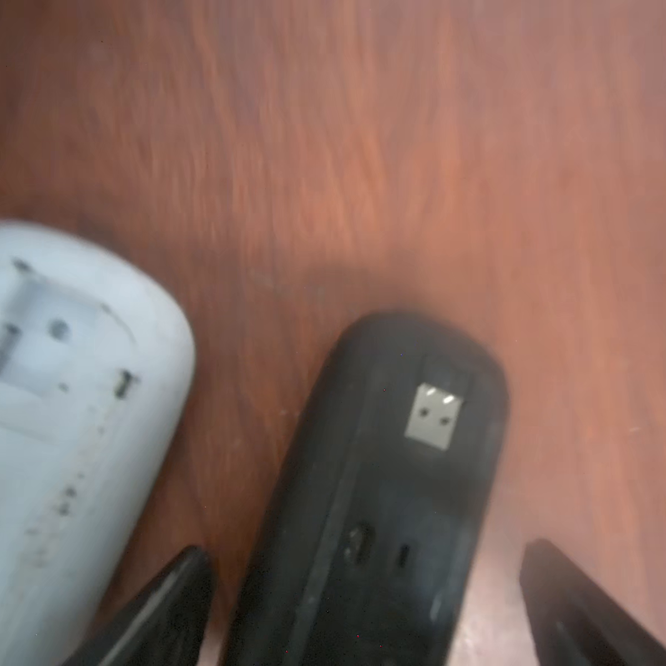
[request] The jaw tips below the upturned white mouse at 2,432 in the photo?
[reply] Yes.
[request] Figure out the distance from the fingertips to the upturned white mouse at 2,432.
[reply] The gap from the gripper tips to the upturned white mouse at 2,432 is around 8.3 cm.
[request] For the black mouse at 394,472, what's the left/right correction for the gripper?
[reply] The left-right offset of the black mouse at 394,472 with respect to the end effector is 0.5 cm to the right.
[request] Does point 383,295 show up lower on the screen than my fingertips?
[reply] No.
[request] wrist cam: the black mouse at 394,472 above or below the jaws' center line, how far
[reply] The up/down offset of the black mouse at 394,472 from the tool axis, in the gripper's frame, is 2.2 cm up.
